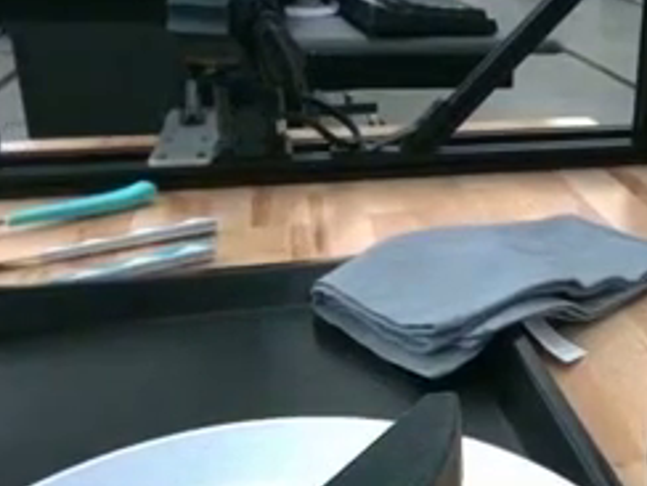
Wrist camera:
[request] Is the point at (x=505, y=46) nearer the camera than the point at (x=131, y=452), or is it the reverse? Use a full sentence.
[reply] Looking at the point at (x=505, y=46) and the point at (x=131, y=452), what sits nearer the lens is the point at (x=131, y=452).
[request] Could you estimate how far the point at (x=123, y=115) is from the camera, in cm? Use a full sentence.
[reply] The range from the camera to the point at (x=123, y=115) is 306.5 cm.
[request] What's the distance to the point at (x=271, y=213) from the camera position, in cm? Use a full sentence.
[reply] The point at (x=271, y=213) is at a depth of 66.7 cm.
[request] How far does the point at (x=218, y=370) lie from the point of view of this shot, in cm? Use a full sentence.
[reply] The camera sees the point at (x=218, y=370) at a depth of 47.5 cm.
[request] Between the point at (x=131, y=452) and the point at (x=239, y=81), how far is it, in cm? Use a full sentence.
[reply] distance from the point at (x=239, y=81) to the point at (x=131, y=452) is roughly 44.2 cm
